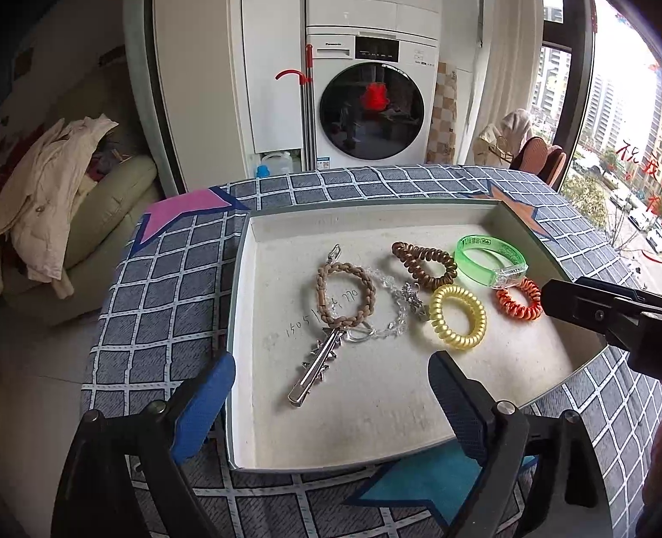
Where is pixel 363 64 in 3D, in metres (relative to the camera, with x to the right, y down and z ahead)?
(0.138, -0.876, 0.863)

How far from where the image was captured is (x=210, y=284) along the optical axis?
220mm

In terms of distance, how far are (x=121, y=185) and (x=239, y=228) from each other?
665mm

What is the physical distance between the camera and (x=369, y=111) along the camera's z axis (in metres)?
1.027

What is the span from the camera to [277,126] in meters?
1.067

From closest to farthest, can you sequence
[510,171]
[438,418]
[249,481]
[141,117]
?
[249,481] → [438,418] → [510,171] → [141,117]

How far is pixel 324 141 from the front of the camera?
111.2cm

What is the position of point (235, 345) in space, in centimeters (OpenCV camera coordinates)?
(-5.7, 4.5, 14.5)

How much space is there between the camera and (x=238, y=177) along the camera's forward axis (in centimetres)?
90.8

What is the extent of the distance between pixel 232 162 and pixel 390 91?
2.469ft

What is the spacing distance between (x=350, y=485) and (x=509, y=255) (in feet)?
0.796

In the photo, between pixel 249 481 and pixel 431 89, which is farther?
pixel 431 89

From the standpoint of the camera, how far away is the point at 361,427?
13.4 cm

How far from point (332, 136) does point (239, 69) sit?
53.0 cm

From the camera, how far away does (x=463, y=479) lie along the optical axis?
0.105 m

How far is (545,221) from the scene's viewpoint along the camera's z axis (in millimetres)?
306

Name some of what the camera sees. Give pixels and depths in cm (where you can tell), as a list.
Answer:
- brown coil tie (424, 262)
- silver hair clip (314, 368): 15.7 cm
- tray (244, 330): 16.6 cm
- yellow coil tie (456, 318)
- clear bead chain (388, 305)

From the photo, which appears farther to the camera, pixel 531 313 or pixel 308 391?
pixel 531 313
